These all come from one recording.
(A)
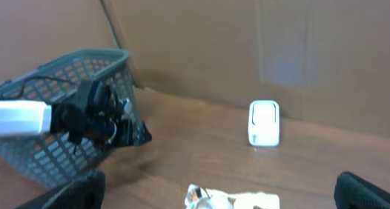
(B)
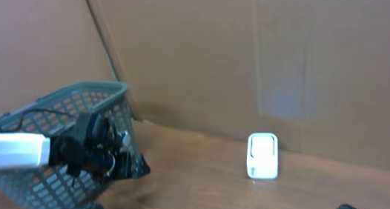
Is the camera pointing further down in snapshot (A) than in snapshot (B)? yes
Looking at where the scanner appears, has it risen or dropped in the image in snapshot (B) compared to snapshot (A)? dropped
